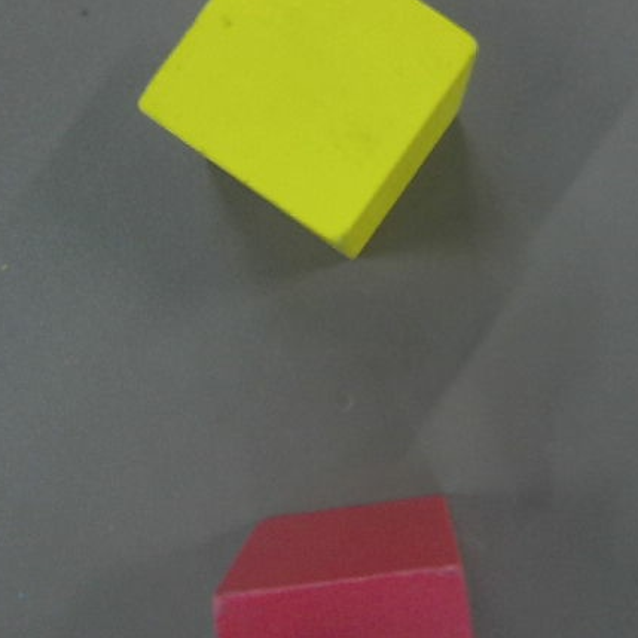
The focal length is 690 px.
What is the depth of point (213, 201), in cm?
18.6
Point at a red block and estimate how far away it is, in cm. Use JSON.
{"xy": [374, 573], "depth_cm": 13.9}
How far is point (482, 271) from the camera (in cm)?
18.5
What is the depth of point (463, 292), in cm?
18.5
